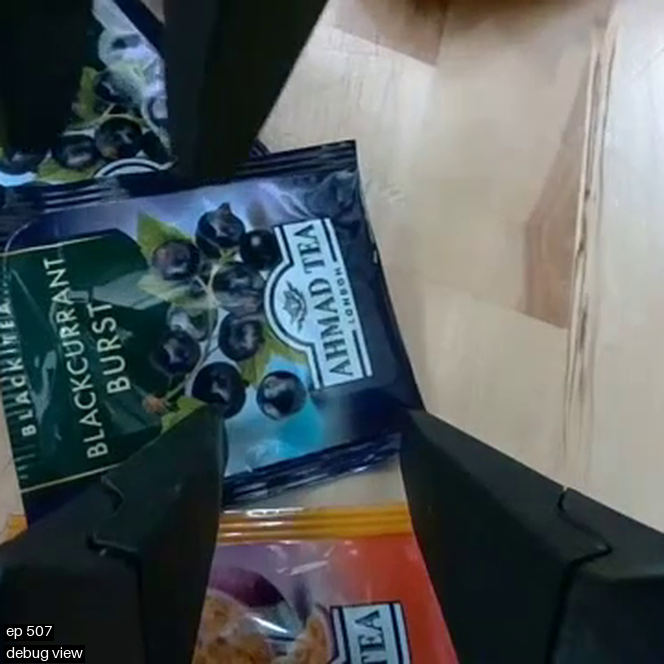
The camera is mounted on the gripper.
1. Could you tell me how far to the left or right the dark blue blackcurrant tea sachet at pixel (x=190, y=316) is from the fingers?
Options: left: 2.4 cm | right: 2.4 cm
left: 2.4 cm
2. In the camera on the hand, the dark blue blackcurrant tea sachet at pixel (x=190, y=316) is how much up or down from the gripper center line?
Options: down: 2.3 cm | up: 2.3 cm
up: 2.3 cm
